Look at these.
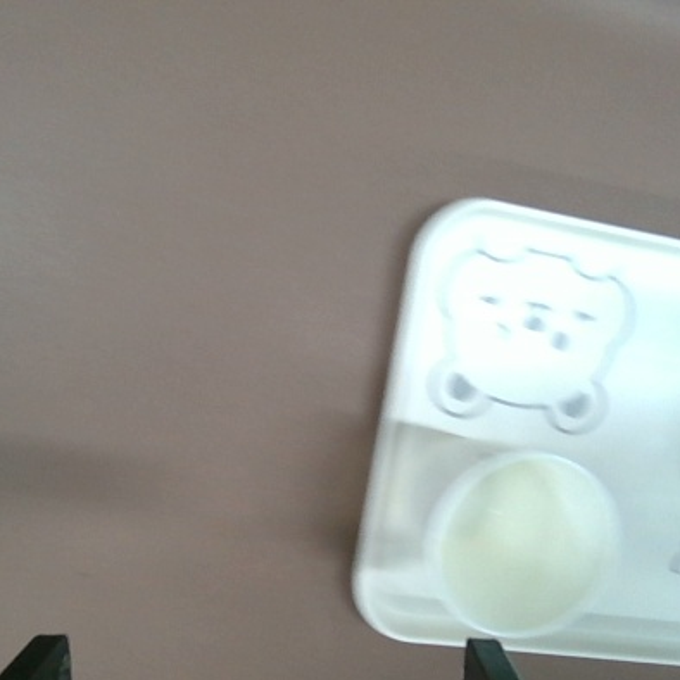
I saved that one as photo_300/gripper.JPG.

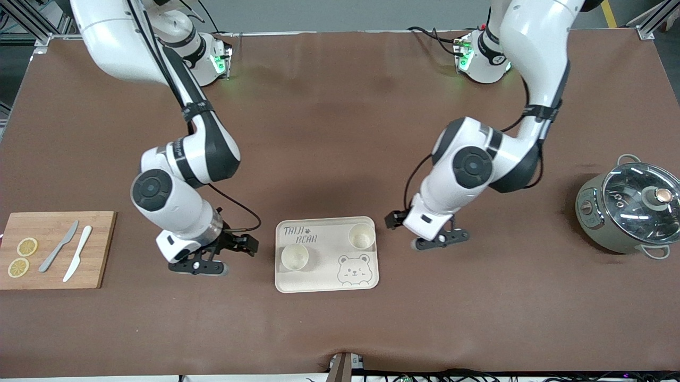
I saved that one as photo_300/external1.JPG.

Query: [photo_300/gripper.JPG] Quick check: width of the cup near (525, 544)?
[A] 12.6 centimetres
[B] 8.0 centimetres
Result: [B] 8.0 centimetres
